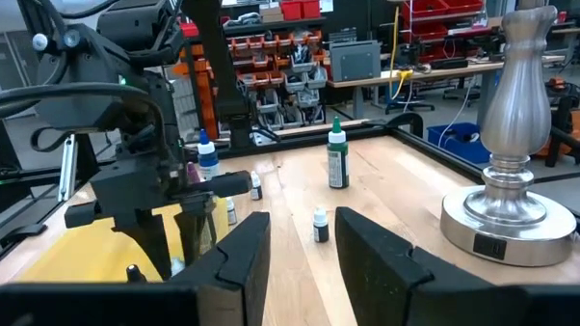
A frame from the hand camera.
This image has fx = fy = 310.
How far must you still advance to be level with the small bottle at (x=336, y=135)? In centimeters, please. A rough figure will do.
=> approx. 40 cm
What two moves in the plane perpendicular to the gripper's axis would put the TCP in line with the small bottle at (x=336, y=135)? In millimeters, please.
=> 92 mm to the right / 76 mm down
